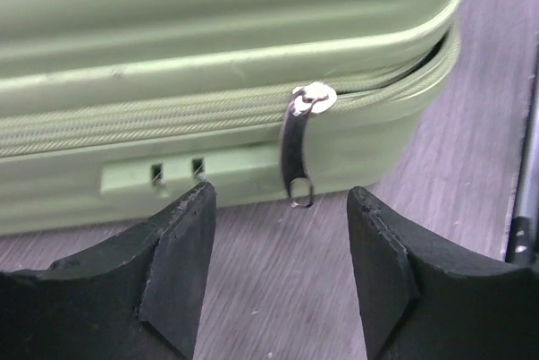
Input: Camera view: the zip slider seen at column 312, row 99 left or right of the gripper?
a: left
b: right
Output: b: right
Input: Project the fingertip-to-zip slider vector onto the approach axis: how long is it?
a: 3.1 cm
b: 1.7 cm
c: 5.6 cm
Output: b: 1.7 cm
